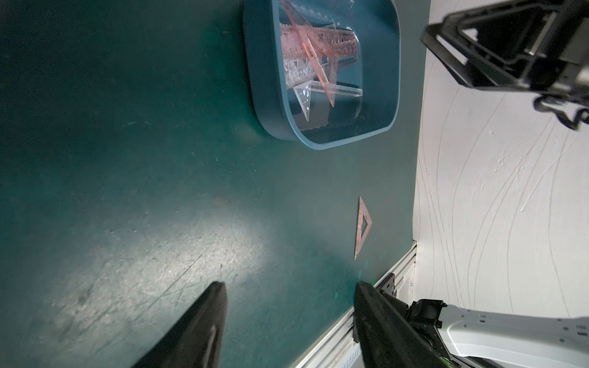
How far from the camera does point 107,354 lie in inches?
6.16

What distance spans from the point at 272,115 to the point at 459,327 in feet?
1.48

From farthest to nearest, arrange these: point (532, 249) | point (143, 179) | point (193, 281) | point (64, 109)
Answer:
point (532, 249), point (193, 281), point (143, 179), point (64, 109)

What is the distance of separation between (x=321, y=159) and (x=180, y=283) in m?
0.22

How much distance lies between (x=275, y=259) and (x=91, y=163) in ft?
0.66

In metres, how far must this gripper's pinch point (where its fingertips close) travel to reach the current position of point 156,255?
0.14

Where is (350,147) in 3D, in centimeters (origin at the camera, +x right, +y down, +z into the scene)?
(10.2, -5.1, 35.8)

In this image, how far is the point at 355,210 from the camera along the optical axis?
39.3cm

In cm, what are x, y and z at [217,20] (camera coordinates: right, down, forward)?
(-6.8, -13.5, 18.6)

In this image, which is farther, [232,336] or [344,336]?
[344,336]

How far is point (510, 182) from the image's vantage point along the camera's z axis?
0.53 meters

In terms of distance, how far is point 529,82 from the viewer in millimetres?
166

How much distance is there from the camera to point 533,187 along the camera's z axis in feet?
1.64

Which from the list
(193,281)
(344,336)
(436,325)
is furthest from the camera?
(344,336)

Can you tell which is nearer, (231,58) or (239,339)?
(231,58)

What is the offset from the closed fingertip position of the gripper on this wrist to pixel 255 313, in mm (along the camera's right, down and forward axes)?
(-44, 103, 156)

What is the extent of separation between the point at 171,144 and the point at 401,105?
19.65 inches

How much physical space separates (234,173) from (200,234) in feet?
0.21

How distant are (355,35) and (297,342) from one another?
18.02 inches

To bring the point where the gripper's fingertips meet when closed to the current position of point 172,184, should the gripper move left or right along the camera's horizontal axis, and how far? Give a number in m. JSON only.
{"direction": "left", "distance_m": 0.102}

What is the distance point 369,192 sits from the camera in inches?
16.74

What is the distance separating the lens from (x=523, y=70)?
165mm

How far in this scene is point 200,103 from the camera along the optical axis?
0.603 ft

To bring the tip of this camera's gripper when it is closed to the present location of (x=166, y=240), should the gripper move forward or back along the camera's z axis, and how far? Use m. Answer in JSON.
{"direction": "forward", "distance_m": 0.081}

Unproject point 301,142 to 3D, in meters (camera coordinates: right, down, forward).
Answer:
(0.009, -0.032, 0.192)

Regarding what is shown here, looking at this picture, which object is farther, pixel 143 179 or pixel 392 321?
pixel 143 179

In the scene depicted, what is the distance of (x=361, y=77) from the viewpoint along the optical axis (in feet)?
1.15
